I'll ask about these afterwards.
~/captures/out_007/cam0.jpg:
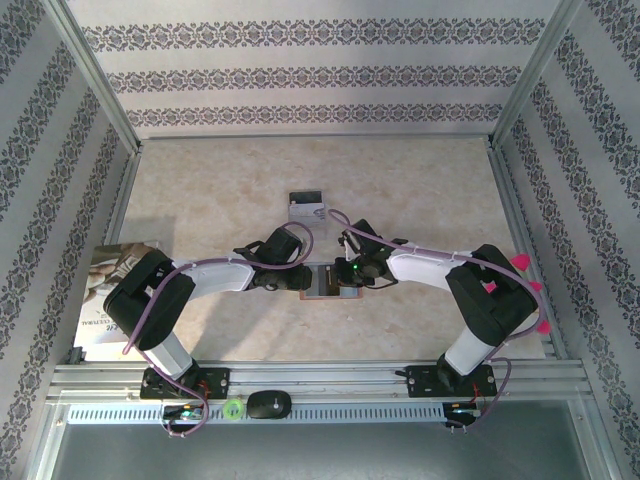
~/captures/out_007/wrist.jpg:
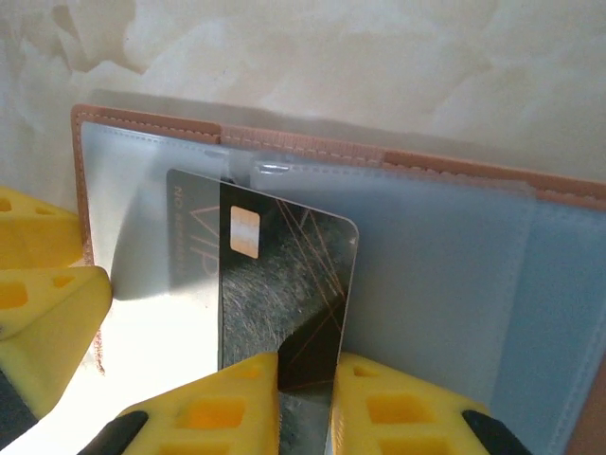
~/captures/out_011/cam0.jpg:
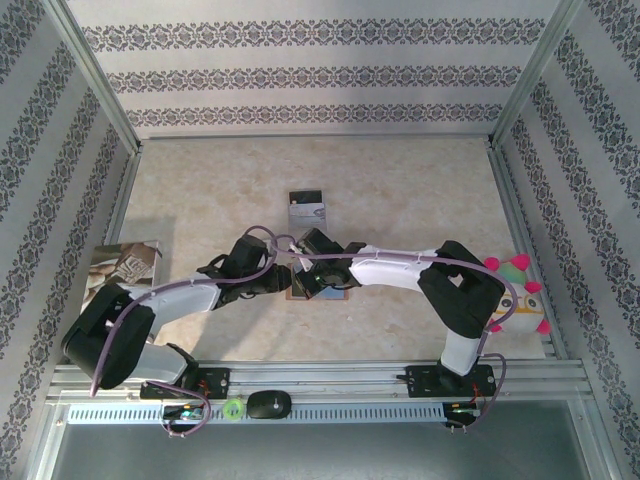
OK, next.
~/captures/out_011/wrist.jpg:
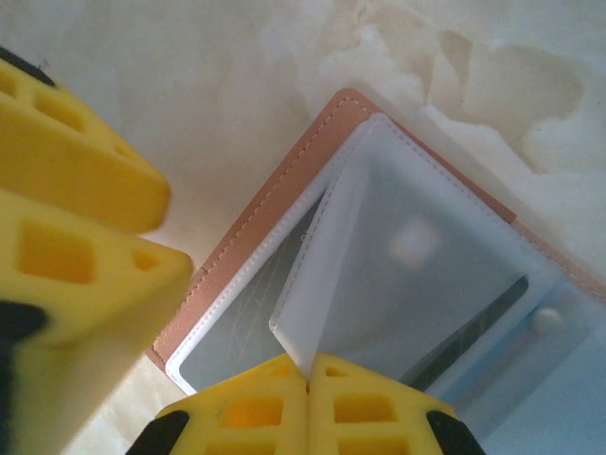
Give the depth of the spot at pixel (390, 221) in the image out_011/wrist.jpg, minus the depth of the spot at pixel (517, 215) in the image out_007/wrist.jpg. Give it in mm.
24 millimetres
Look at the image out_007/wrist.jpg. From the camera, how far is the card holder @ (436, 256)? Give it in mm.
79 millimetres
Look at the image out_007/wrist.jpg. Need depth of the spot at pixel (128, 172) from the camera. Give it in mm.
114 millimetres
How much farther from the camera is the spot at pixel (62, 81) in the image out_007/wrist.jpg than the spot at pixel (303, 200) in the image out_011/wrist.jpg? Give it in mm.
24 millimetres
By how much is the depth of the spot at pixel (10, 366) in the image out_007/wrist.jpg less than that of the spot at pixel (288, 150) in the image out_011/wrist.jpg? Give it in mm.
29 millimetres
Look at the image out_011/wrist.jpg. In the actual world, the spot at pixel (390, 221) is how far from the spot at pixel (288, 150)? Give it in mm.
40 millimetres
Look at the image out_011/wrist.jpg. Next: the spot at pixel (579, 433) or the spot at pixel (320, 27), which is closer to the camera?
the spot at pixel (579, 433)
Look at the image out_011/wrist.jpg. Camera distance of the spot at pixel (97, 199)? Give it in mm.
84 millimetres
